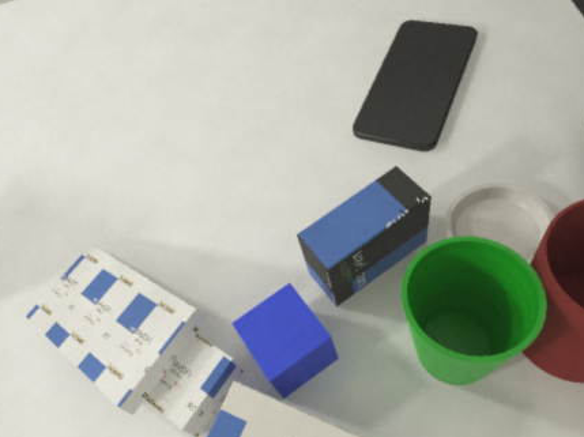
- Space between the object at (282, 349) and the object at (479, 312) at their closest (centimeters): 5
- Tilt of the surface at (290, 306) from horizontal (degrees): 0
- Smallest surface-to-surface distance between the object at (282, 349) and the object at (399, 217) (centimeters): 2
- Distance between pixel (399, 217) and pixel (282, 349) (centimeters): 11
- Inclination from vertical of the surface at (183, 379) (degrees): 90
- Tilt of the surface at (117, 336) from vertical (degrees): 76
